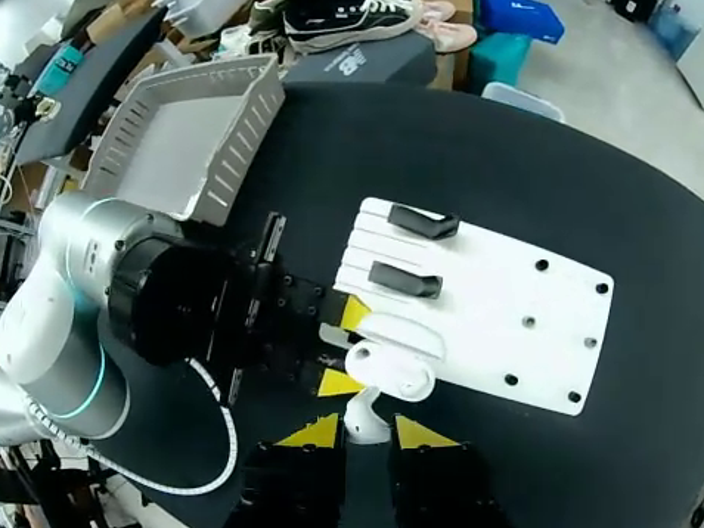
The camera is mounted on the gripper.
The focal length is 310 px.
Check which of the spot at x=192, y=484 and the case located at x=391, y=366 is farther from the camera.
The spot at x=192, y=484
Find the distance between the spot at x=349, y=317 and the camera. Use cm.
Approximately 17.4 cm
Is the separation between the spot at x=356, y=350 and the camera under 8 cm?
No
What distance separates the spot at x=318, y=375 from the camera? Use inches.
Approximately 6.9 in
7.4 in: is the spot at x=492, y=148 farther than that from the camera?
Yes
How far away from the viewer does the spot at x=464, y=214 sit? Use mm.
Approximately 316 mm
